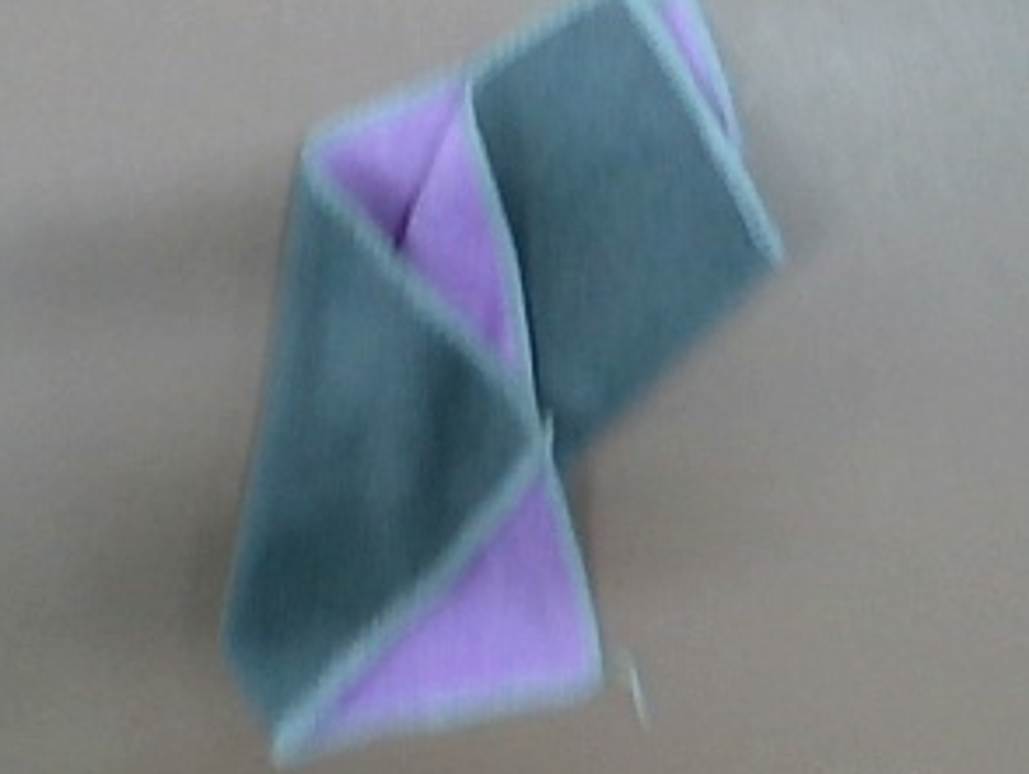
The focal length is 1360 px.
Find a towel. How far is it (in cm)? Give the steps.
Position in the image: (481, 376)
Endpoints: (457, 722), (569, 2)
Size in the image = √((569 − 457)² + (722 − 2)²) = 729 px
True size ≈ 21.4 cm
Depth = focal length × true size ÷ size in the image = 1360 × 21.4 ÷ 729 = 39.9 cm
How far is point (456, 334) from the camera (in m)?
0.389
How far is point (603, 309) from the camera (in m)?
0.389
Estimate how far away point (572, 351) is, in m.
0.391
